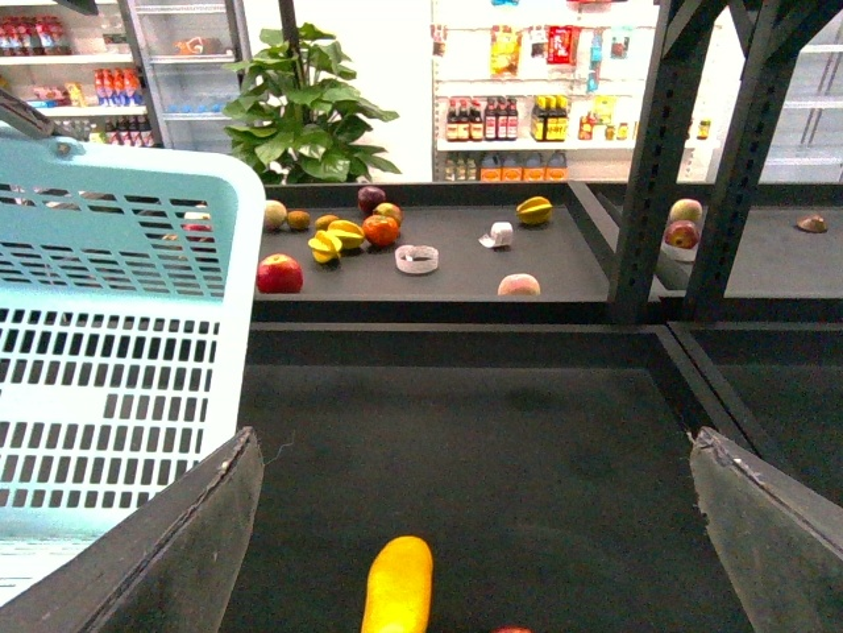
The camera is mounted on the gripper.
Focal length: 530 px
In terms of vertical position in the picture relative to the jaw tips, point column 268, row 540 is further down.
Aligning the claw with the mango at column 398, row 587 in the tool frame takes 3.1 cm left and 38.1 cm down.
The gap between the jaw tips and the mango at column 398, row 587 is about 44.0 cm.
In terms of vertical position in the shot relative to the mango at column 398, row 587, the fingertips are further up.
